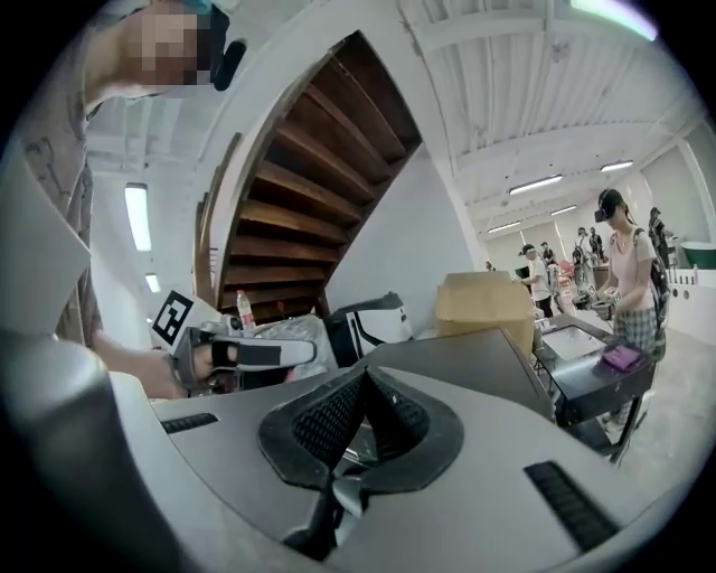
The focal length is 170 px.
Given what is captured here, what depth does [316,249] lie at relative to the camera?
1.70 m

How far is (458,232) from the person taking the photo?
141.1cm

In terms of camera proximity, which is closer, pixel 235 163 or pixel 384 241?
pixel 235 163

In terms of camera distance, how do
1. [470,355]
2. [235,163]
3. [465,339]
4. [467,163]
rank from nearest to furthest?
[470,355] < [465,339] < [235,163] < [467,163]

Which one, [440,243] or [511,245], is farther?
[511,245]

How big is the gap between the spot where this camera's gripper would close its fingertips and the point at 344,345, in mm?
1334

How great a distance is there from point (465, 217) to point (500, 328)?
1.65 meters

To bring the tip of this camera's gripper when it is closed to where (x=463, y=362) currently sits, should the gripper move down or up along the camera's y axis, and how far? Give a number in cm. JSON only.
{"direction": "down", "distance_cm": 17.8}

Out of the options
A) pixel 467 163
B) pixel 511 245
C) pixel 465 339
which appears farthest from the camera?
pixel 511 245

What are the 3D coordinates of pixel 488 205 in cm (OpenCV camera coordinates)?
(263.9, -172.1, 290.5)

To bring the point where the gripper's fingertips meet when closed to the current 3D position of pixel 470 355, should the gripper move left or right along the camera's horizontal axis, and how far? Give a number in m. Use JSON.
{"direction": "right", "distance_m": 0.351}

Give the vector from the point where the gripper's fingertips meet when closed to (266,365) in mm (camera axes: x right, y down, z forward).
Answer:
(-81, 19, 27)

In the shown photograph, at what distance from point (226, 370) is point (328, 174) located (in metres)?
1.40

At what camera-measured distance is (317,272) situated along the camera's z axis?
6.458ft

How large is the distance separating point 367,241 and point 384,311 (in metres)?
0.86

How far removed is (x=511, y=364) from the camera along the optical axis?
326mm

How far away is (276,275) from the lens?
1.51m

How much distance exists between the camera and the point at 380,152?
1341 mm

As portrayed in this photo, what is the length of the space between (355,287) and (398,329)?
2.638 ft

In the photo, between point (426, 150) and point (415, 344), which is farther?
point (426, 150)

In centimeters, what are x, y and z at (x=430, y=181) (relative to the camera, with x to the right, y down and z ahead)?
(65.9, -103.9, 145.9)

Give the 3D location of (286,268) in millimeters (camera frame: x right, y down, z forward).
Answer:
(-779, -187, 1621)

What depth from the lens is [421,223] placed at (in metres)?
1.54

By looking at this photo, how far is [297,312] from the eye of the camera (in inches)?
80.68

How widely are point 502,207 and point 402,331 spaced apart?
369.8 cm

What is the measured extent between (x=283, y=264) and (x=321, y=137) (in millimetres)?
1160

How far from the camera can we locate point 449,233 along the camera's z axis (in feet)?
4.74
